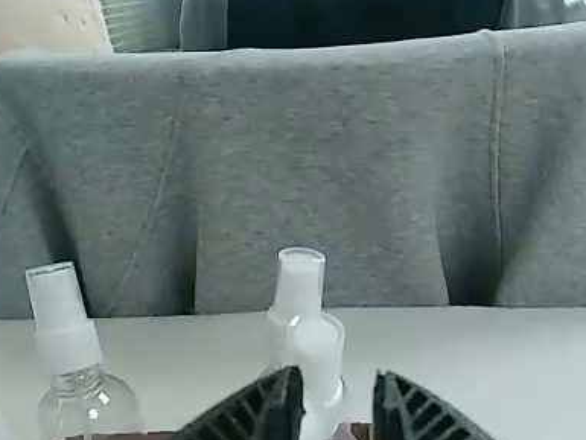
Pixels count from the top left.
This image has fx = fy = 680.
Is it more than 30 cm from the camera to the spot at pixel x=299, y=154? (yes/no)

Yes.

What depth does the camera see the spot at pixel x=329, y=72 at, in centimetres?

46.4 cm.

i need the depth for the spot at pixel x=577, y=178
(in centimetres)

47.3 cm.

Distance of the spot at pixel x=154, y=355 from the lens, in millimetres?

517 mm.

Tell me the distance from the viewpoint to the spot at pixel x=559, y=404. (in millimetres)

414 mm.

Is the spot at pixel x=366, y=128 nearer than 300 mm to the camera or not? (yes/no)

No.

